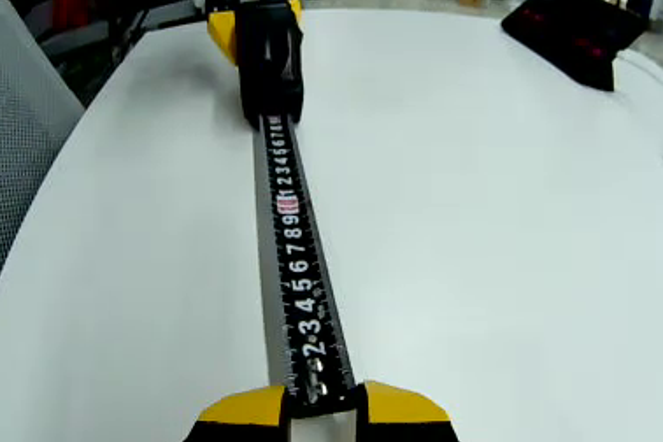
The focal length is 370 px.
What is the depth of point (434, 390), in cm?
12.9
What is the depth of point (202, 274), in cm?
16.9
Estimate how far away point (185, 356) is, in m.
0.14
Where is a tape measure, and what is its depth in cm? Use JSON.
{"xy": [302, 311], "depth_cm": 14.4}
